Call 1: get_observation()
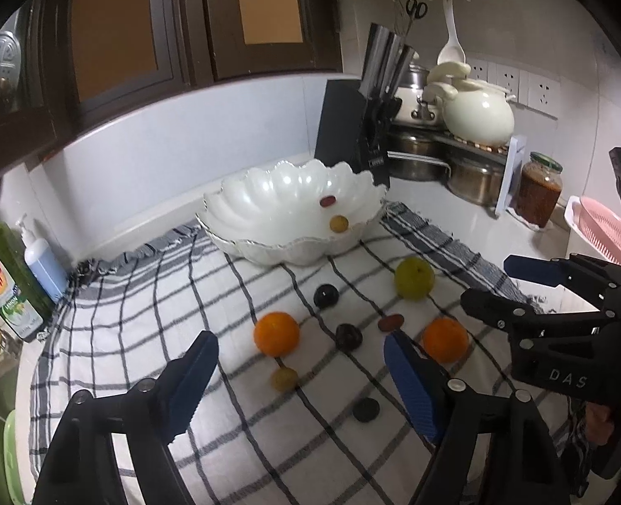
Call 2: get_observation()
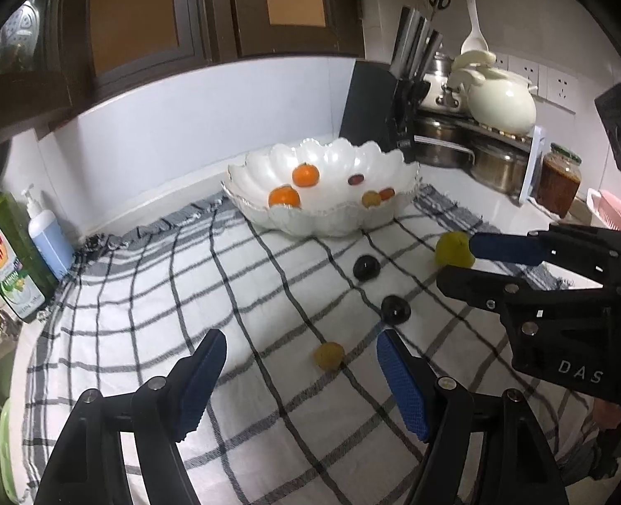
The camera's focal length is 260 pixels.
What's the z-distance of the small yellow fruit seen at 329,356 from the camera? 179 mm.
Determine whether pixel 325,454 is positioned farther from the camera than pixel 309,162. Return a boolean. False
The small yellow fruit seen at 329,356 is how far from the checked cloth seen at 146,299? Approximately 225 mm.
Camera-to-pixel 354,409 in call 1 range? Approximately 178 mm.
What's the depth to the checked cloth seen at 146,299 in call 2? 256 mm from the camera.
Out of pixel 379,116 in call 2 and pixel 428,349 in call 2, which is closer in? I'd say pixel 428,349 in call 2.
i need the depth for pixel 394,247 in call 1 It's roughly 356 mm from the lens.
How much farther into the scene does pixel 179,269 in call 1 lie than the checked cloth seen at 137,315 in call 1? Approximately 71 mm.
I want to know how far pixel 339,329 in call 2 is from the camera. 214 mm.
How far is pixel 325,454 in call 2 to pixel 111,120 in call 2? I'd say 511 mm.
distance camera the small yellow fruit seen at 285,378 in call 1 Looks like 198 mm.
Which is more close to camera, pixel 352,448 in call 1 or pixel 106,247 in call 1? Pixel 352,448 in call 1 is nearer.
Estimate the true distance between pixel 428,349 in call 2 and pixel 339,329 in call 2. Just about 80 mm.
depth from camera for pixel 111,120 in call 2 I'd say 279 mm.
